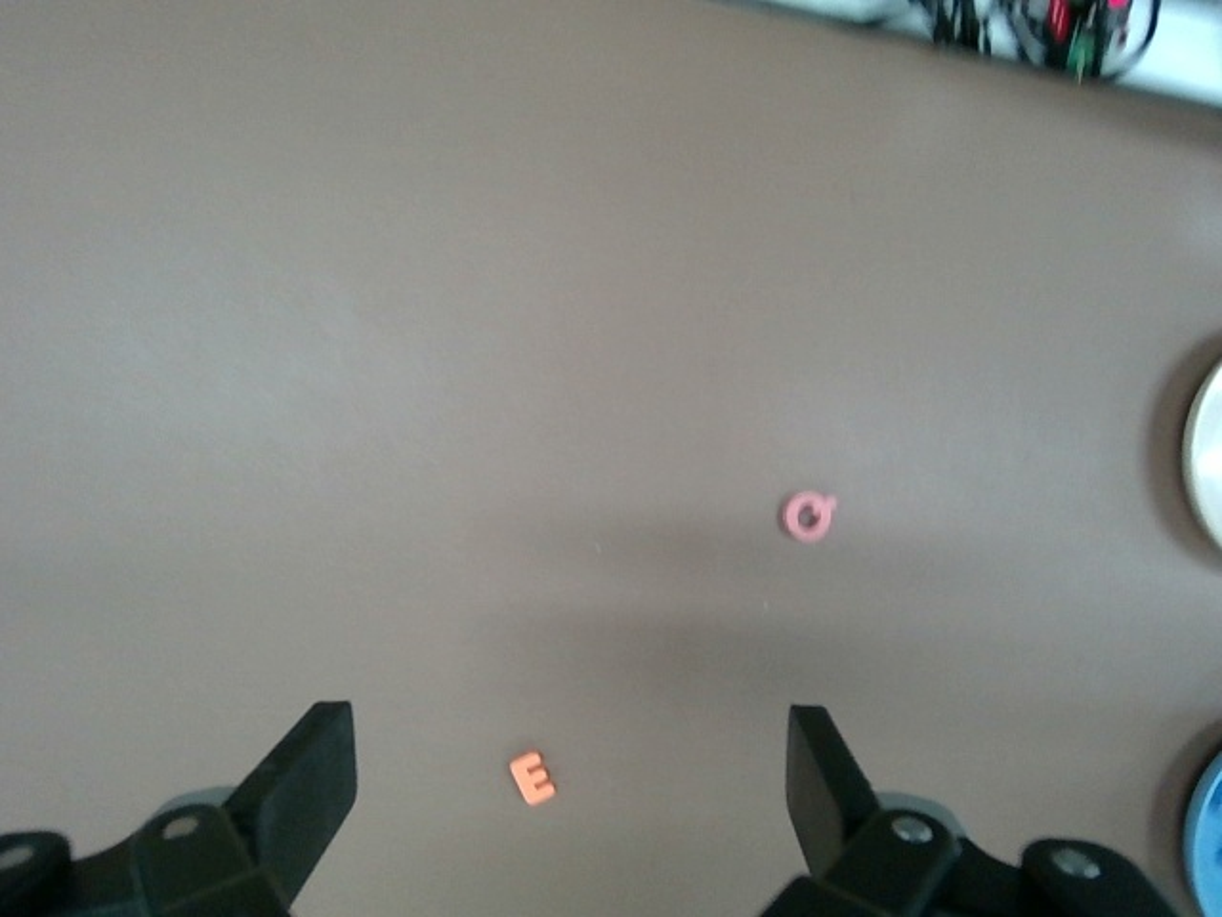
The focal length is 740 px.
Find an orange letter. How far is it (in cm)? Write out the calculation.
Position in the image: (527, 768)
Endpoints: (521, 755), (543, 802)
Size in pixels = √((543 − 521)² + (802 − 755)²) = 52 px
True size ≈ 3.5 cm
Distance from the camera = focal length × true size ÷ size in pixels = 740 × 3.5 ÷ 52 = 49.8 cm
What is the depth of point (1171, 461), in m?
0.57
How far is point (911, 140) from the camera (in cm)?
53.8
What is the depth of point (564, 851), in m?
0.51
